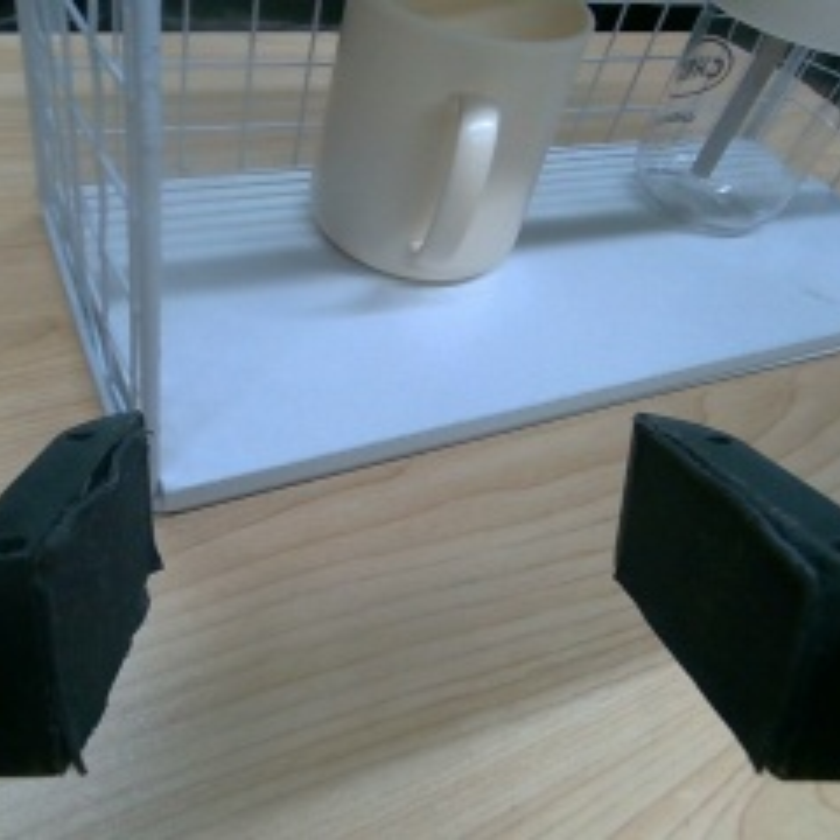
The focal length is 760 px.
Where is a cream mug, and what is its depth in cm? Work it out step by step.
Location: (446, 134)
Edge pixels: (326, 108), (546, 150)
Size in the image = sqrt((546 - 326)^2 + (150 - 108)^2) = 224 px
Physical size ≈ 7.6 cm
Distance = focal length * physical size / size in the image = 760 * 7.6 / 224 = 25.8 cm
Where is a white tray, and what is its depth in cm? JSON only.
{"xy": [547, 330], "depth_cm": 28.2}
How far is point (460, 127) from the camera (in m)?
0.215
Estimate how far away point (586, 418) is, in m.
0.278
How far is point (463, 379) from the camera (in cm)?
25.7
